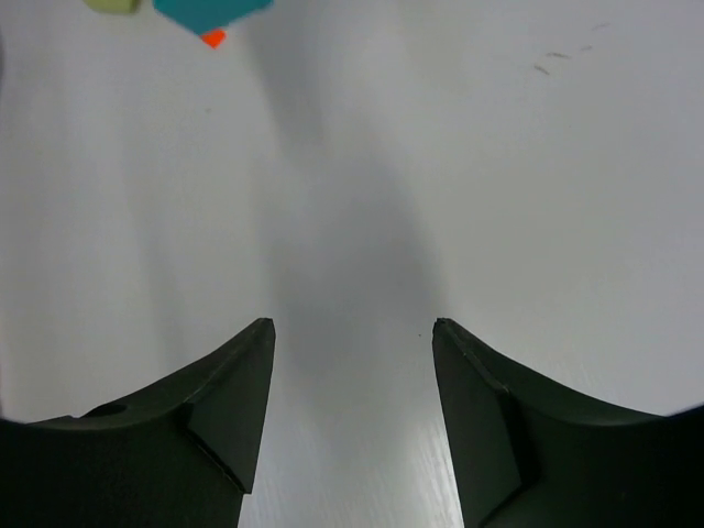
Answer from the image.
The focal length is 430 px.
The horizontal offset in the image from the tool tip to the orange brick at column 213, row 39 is 11.6 centimeters left.
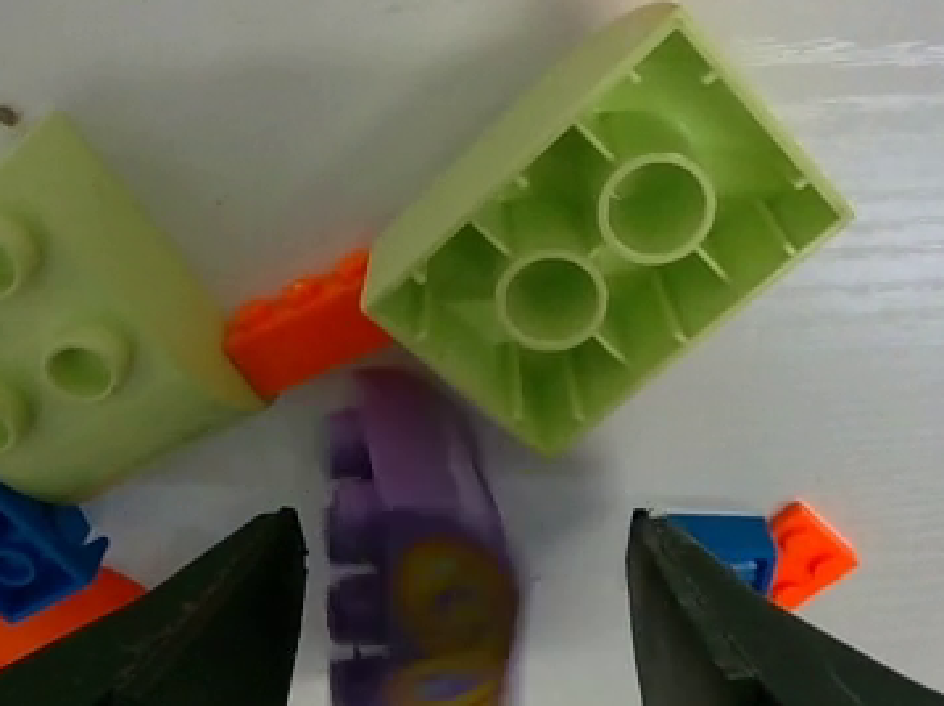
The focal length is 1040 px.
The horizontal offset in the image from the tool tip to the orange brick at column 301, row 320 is 2.0 centimeters left.
